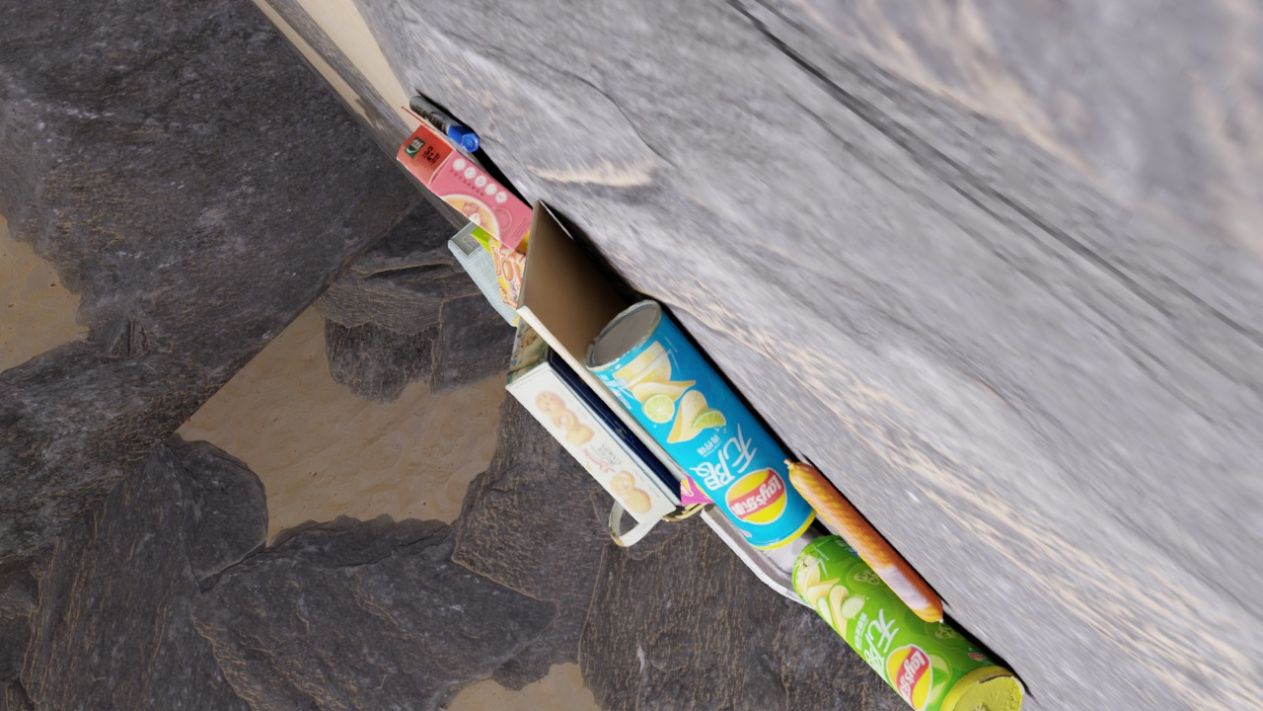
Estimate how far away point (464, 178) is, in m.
0.814
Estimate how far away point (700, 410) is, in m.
0.651
